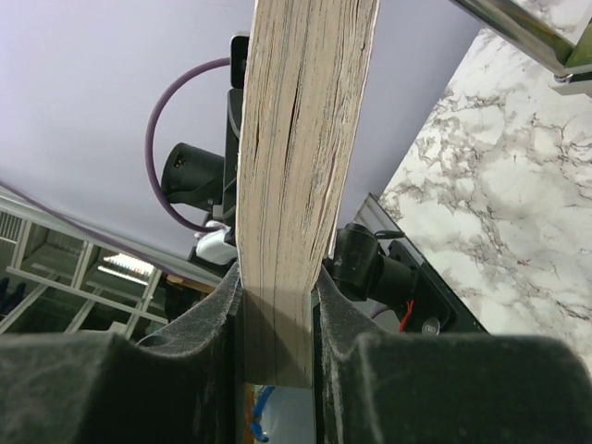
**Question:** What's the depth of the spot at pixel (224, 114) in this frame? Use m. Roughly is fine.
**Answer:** About 0.67 m

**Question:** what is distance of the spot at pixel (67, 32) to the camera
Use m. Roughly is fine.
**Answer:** About 0.59 m

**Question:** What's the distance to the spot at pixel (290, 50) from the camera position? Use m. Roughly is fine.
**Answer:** About 0.09 m

